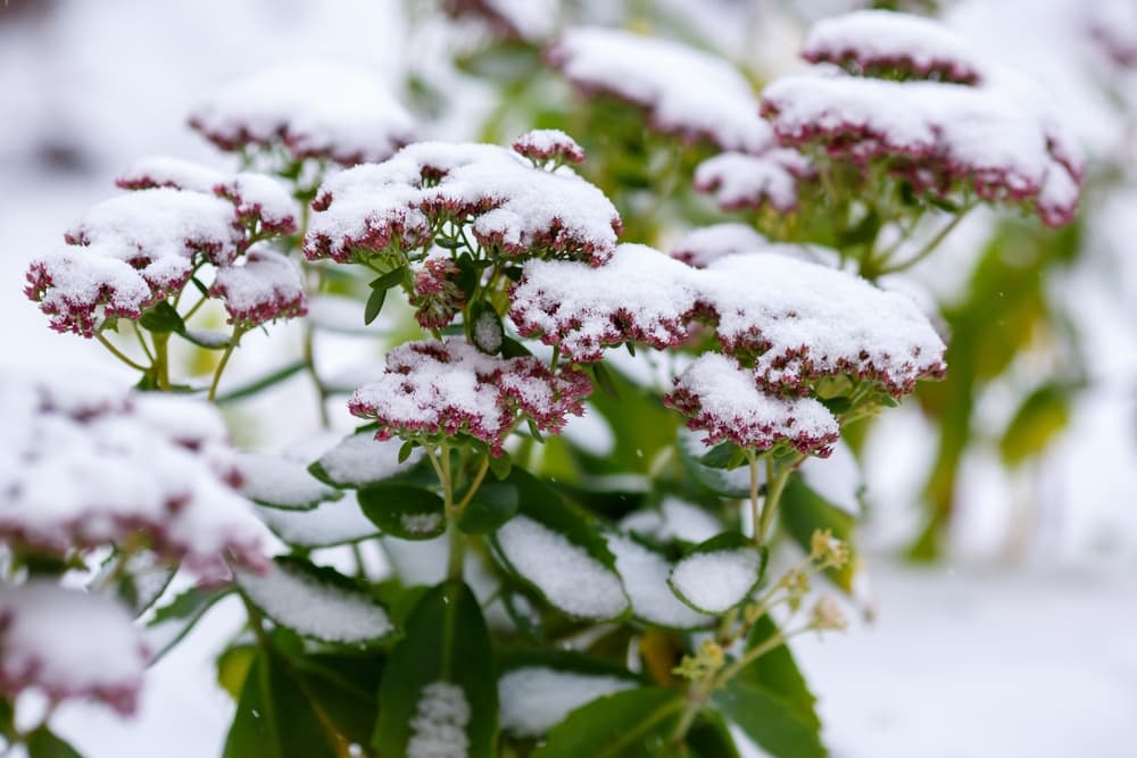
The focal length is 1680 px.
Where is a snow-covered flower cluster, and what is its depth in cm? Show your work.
Location: (173, 249)
Edge pixels: (27, 274), (293, 226)
Span in pixels = √((293 − 27)² + (274 − 226)²) = 270 px
Actual span ≈ 8.7 cm
Depth = focal length × actual span ÷ span in pixels = 1680 × 8.7 ÷ 270 = 54.1 cm
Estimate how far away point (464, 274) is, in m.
0.535
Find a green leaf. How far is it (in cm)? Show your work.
Location: (322, 594)
Edge pixels: (237, 574), (397, 632)
Span in pixels = √((397 − 237)² + (632 − 574)²) = 170 px
Actual span ≈ 6.0 cm
Depth = focal length × actual span ÷ span in pixels = 1680 × 6.0 ÷ 170 = 59.3 cm
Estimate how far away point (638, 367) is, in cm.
70.3
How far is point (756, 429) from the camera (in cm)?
51.2
